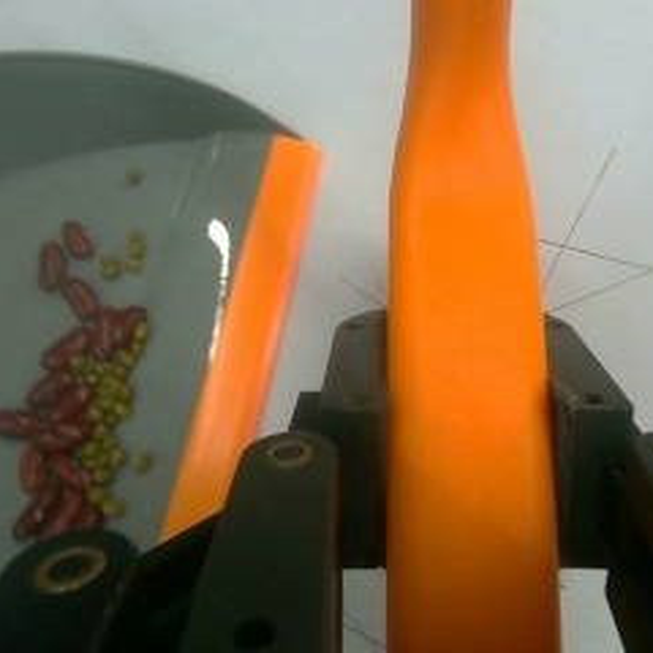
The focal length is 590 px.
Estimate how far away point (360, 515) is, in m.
0.078
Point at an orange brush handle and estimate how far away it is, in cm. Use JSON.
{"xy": [472, 556], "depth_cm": 7.4}
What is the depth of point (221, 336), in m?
0.178
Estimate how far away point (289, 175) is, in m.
0.196
